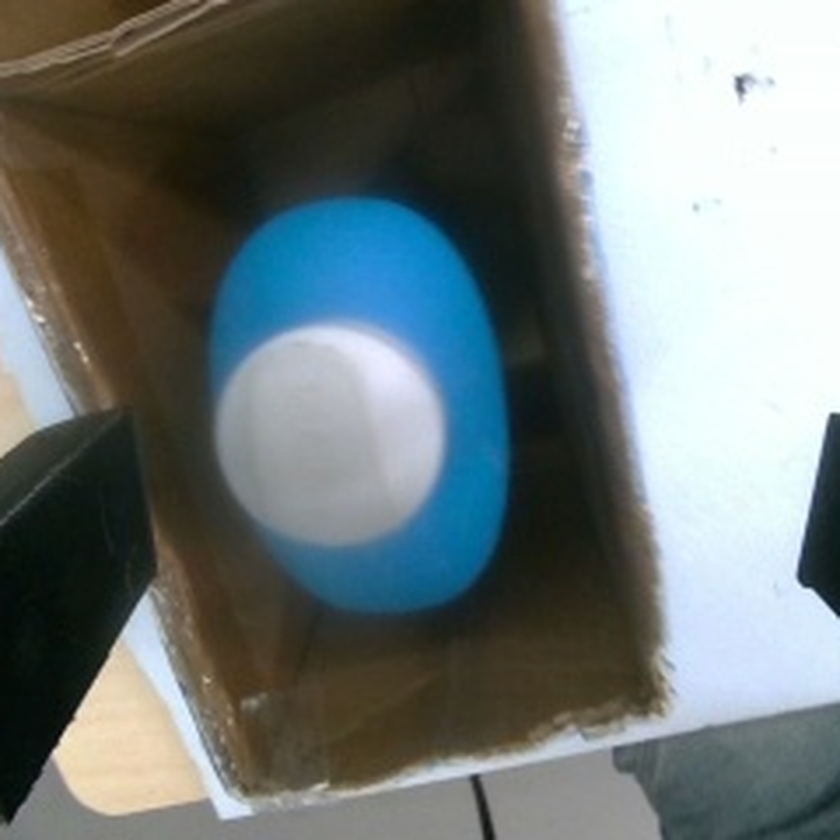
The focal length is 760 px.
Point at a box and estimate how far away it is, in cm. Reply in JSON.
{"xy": [106, 190], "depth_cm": 16.5}
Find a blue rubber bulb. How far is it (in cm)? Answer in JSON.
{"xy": [313, 414], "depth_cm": 10.6}
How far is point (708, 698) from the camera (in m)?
0.329
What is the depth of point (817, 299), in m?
0.281
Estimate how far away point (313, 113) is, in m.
0.274
